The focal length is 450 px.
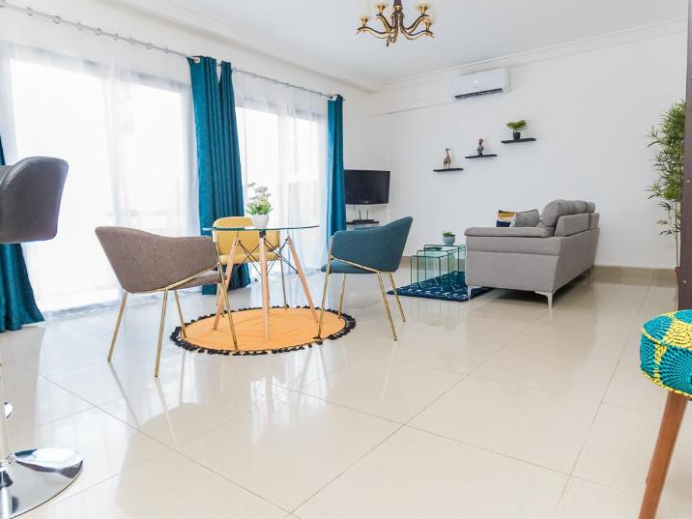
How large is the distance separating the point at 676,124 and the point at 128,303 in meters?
5.38

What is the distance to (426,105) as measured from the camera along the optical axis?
6498 mm

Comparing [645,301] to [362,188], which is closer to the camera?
[645,301]

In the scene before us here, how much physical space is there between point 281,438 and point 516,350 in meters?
1.57

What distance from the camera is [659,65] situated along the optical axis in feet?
15.2

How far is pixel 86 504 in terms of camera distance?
4.79 feet

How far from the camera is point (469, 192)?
6197mm

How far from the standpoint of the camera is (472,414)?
1899mm

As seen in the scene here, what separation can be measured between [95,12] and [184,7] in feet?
2.46

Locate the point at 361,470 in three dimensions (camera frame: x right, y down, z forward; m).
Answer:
(0.06, 0.72, 1.55)

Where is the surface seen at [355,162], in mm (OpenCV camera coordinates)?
(163, -1490, 6822)

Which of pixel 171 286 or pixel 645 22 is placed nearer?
pixel 171 286

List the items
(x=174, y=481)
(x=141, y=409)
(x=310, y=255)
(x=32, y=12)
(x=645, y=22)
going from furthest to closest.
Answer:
1. (x=310, y=255)
2. (x=645, y=22)
3. (x=32, y=12)
4. (x=141, y=409)
5. (x=174, y=481)

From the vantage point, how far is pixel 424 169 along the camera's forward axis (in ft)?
21.8

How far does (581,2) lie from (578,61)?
1.16 metres

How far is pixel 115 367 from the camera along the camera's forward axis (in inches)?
106

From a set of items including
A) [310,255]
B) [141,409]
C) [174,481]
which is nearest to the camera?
[174,481]

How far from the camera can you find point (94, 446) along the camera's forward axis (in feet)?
5.92

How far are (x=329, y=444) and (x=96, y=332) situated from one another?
251cm

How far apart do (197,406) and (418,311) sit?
208 cm

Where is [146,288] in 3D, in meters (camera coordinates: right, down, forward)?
(-1.06, 0.15, 2.49)

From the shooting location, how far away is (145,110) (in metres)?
4.32

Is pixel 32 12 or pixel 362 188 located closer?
pixel 32 12
